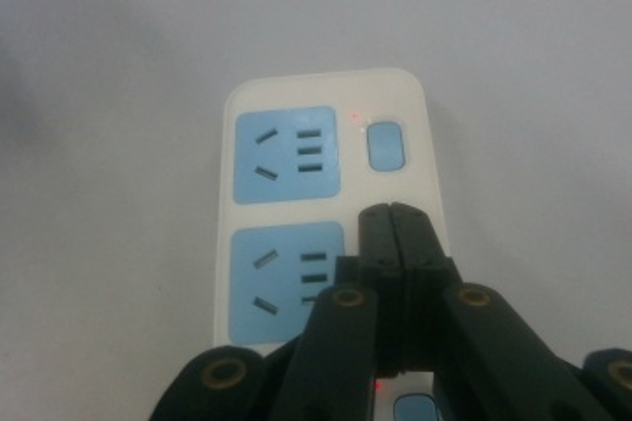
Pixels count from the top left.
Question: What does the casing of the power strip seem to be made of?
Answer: It seems to be made of hard plastic.

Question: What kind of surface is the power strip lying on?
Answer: A plain, light grey surface

Question: the blue rocker switch seen at [385, 144] how wide
[cm]
Answer: 1.2 cm.

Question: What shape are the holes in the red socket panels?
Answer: The panels are blue; the holes are narrow slots.

